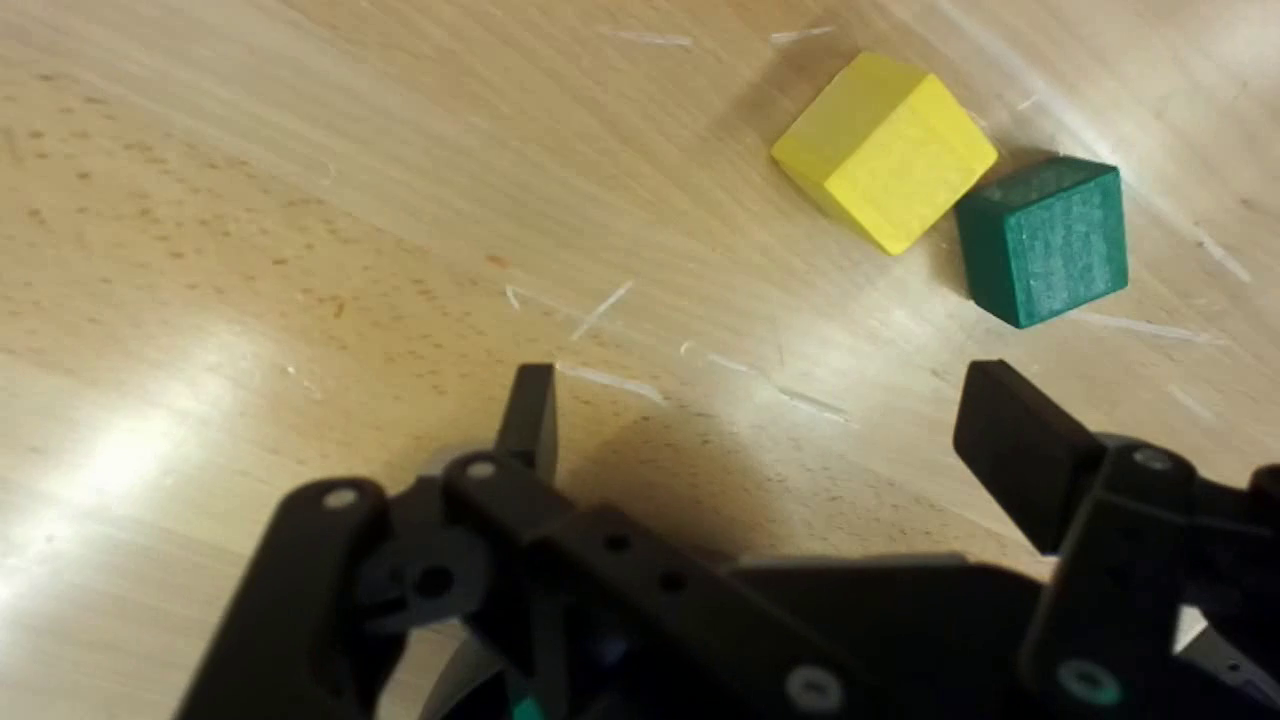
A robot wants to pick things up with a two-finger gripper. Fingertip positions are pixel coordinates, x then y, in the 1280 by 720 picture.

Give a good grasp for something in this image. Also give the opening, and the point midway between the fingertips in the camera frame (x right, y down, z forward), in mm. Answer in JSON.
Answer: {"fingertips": [[828, 270], [920, 11]], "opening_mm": 78, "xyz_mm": [70, -65, 223]}

